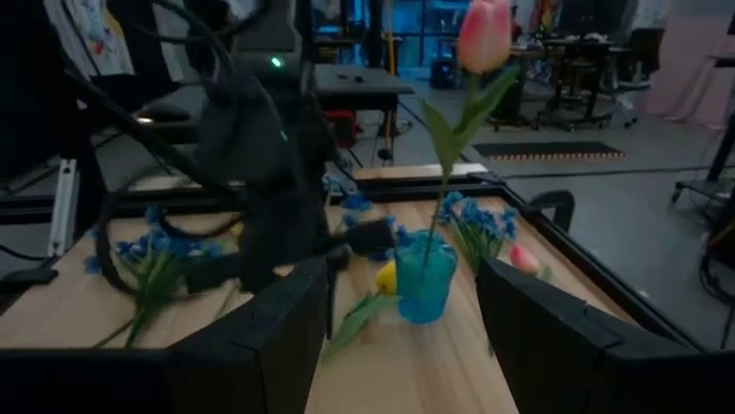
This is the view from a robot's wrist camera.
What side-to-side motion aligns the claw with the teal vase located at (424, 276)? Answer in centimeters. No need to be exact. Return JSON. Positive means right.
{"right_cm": 4}
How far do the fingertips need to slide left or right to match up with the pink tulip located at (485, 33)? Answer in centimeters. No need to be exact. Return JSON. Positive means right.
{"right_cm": 6}
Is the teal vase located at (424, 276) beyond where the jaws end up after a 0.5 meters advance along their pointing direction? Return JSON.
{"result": false}
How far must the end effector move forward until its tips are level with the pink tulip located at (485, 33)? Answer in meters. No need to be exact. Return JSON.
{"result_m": 0.15}
